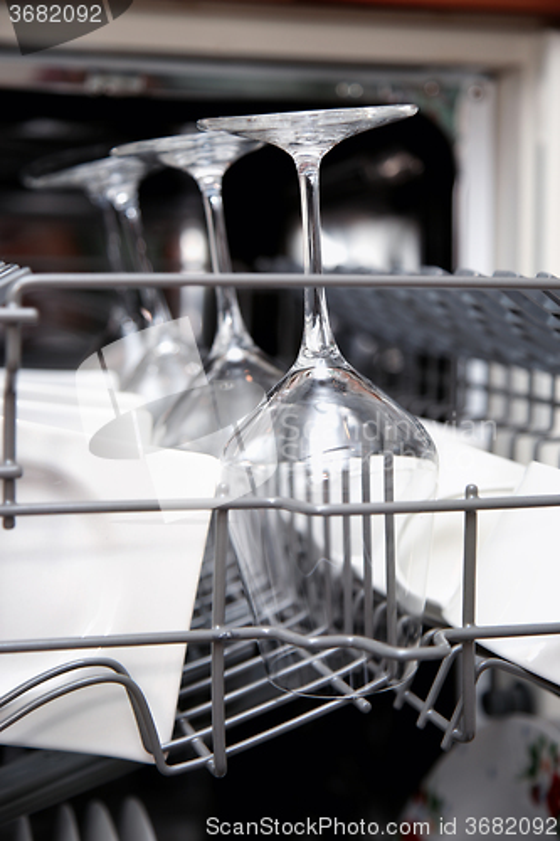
To grasp the clear glass at column 330, row 465, the gripper must open about 78 millimetres.
The bigger of the two, the clear glass at column 330, row 465 or the wine glass stem at column 313, row 266, is the clear glass.
Taking depth into account, the wine glass stem at column 313, row 266 and the clear glass at column 330, row 465 are 72 millimetres apart.
